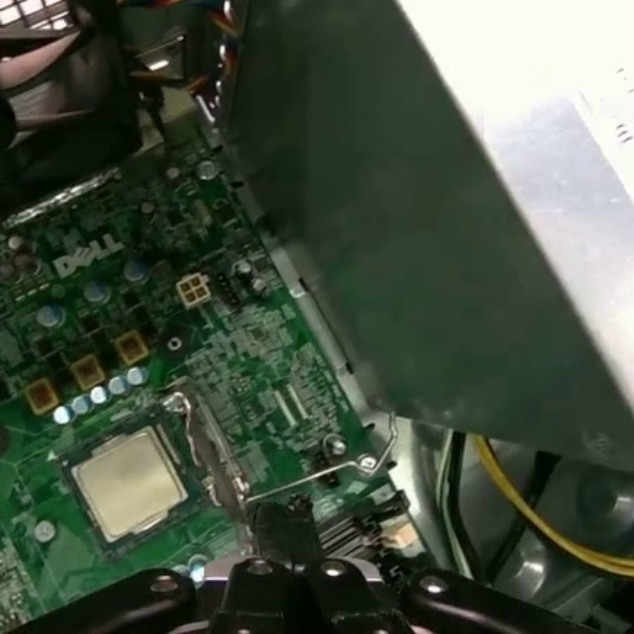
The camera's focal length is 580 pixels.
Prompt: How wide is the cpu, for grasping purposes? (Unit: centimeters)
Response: 3 cm

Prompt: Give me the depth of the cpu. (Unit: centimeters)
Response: 21 cm

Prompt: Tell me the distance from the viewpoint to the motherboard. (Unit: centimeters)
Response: 22 cm

